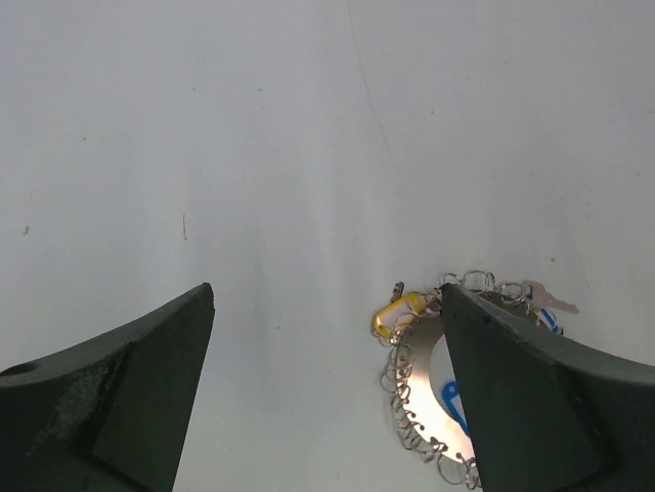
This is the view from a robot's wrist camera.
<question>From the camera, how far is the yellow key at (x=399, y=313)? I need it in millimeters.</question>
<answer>341</answer>
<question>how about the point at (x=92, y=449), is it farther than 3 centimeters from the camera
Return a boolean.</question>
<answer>True</answer>
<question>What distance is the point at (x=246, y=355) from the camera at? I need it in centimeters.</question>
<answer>32.6</answer>
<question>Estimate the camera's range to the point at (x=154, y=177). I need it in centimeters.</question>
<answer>36.3</answer>
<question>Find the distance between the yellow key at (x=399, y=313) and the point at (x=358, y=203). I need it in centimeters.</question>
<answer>10.6</answer>
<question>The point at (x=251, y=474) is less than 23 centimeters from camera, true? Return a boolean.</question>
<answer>False</answer>
